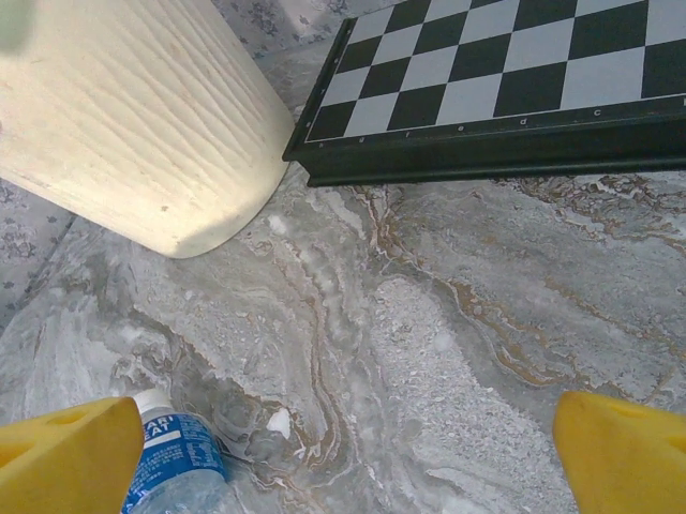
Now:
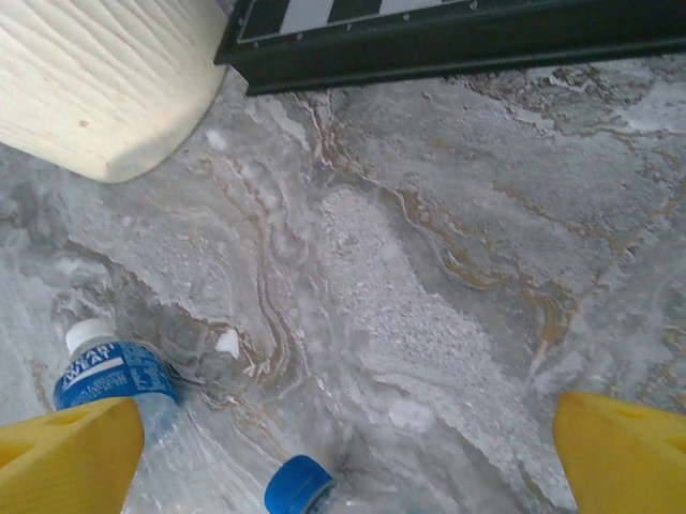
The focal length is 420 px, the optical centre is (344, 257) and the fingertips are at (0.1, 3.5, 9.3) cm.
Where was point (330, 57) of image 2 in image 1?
[389, 158]
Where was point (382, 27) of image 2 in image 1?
[438, 136]
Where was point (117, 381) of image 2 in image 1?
[174, 455]
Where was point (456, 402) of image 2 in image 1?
[513, 505]
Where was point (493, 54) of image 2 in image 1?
[542, 161]
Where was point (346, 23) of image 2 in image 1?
[405, 130]
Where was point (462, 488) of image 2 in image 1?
out of view
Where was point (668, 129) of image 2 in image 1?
out of view
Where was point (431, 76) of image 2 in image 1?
[482, 178]
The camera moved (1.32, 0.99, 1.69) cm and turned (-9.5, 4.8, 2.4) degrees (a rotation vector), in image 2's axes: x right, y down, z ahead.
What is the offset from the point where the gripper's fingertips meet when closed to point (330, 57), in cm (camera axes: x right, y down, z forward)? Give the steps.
Same point in image 1: (389, 158)
Lens distortion: small, but the point shifts too little to triangulate reliably
Depth by eye ≈ 28.7 cm
Right of the camera = (x - centre x) × depth / focal length = (330 - 344) × 28.7 / 420 = -1.0 cm
Down from the camera = (y - centre y) × depth / focal length = (57 - 257) × 28.7 / 420 = -13.7 cm
From the fingertips = (right, down, depth) - fingertips = (-1.0, -13.7, 28.7) - (0.1, 3.5, 9.3) = (-1.1, -17.2, 19.4) cm
Between the fingers? no
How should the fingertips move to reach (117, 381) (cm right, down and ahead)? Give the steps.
Same point in image 1: (174, 455)
Lens distortion: small
Corrected for the turn = (174, 455) rotated by (9.5, -4.8, -2.4) degrees = (151, 388)
Parallax in x = 151 - 117 = 34 px
Pixels from centre = 151 - 344 = -193 px
Depth = (focal length × move right - pixels from centre × move ahead) / parallax = (420 × 1.32 - (-193) × 1.69) / 34 = (554.4 - (-326.17)) / 34 = 880.57 / 34 = 25.9 cm
Right of the camera ≈ -14.2 cm
Down from the camera ≈ 7.8 cm
From the fingertips = (right, down, depth) - fingertips = (-14.2, 7.8, 25.9) - (0.1, 3.5, 9.3) = (-14.3, 4.3, 16.6) cm
Between the fingers? no
